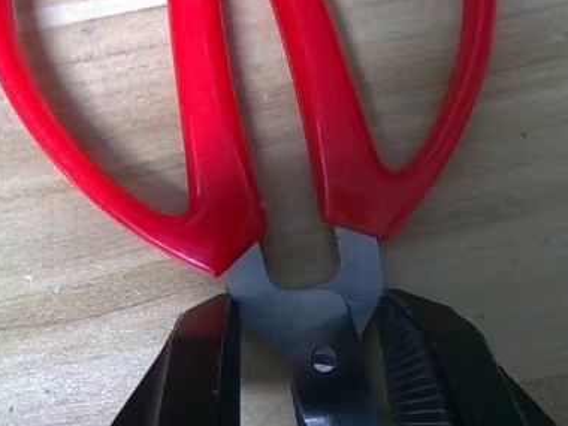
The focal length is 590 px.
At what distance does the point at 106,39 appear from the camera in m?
0.11

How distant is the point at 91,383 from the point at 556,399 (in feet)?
0.27

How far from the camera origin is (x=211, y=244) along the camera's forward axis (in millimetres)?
94

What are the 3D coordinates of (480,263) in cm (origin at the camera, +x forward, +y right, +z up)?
(10.8, 3.5, -0.9)

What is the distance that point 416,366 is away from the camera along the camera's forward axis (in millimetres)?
79

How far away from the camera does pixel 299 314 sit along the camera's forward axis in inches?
3.81

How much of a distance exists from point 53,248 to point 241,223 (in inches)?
1.43

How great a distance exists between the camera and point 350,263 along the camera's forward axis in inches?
3.86

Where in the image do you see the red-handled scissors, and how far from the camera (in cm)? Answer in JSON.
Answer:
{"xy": [229, 79], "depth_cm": 10.2}

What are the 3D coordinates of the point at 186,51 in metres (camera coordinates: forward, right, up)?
(0.102, -0.017, 0.027)

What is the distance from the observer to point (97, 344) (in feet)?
0.34

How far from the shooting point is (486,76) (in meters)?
0.11

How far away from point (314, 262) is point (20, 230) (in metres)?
0.05

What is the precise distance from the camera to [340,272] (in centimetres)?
9.8

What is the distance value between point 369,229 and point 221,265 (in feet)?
0.08
